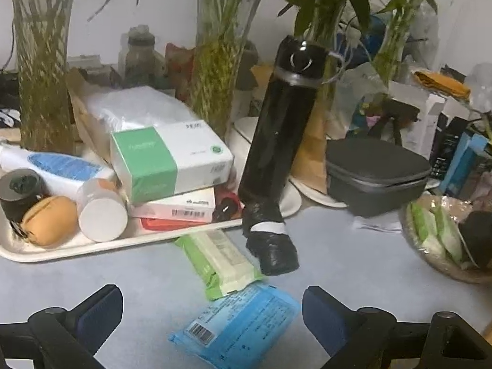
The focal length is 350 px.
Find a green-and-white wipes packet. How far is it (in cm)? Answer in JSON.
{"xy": [222, 262], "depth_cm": 36.9}
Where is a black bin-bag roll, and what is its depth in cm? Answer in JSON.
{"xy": [270, 243], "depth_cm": 40.3}
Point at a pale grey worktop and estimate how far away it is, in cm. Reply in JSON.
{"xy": [348, 264], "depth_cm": 44.3}
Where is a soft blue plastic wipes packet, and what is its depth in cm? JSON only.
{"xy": [235, 333], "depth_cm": 31.9}
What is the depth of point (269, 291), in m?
0.373
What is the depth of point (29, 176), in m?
0.383
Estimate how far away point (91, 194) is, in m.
0.363
